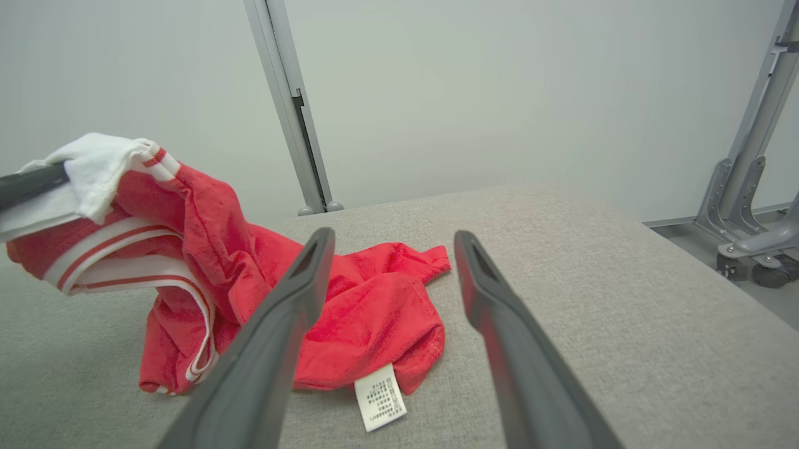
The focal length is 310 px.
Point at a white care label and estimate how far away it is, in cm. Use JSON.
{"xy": [381, 404], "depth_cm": 17.7}
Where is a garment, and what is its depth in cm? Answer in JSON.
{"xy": [167, 214], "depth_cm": 18.0}
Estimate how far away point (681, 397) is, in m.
0.17
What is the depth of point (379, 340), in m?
0.18
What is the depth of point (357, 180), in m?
0.71
